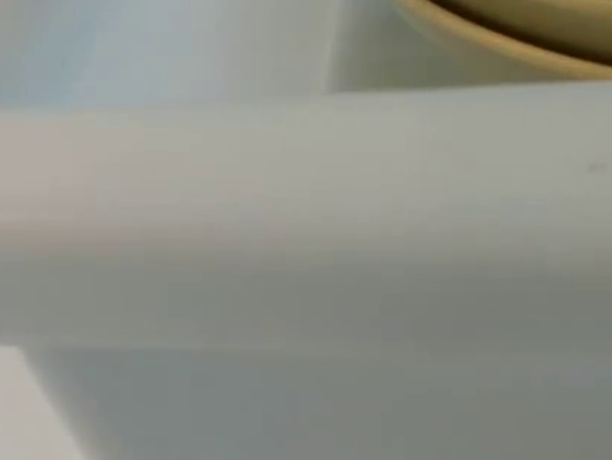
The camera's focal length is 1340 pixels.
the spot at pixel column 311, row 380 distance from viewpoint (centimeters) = 17.2
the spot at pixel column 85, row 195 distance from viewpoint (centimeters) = 13.2
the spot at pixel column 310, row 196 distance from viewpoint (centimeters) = 12.7
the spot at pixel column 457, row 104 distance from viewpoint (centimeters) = 13.3
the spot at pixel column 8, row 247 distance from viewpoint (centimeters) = 13.3
